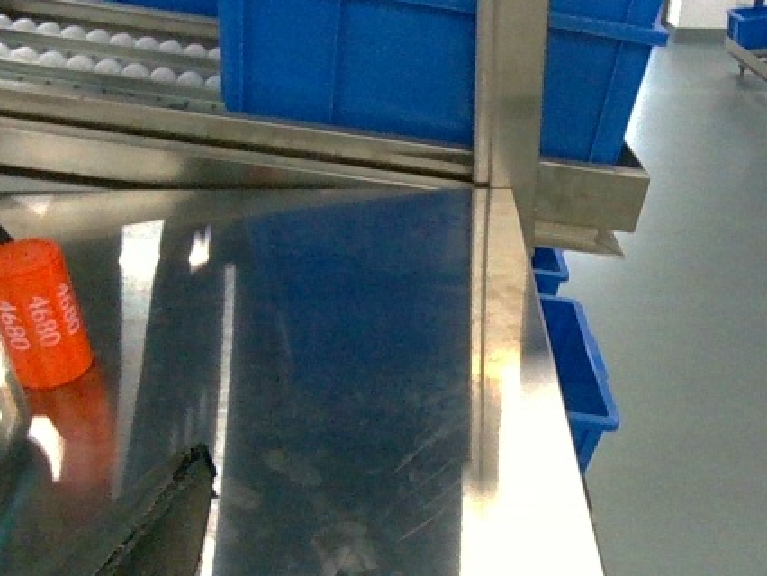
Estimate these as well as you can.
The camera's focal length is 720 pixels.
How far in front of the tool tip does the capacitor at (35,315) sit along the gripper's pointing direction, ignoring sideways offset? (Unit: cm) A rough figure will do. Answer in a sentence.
Moving straight along its axis, the tool tip reaches the level of the capacitor at (35,315) after 28 cm.
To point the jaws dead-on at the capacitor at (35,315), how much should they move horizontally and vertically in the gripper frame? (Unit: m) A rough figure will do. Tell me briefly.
Go 0.25 m to the left and 0.15 m down.
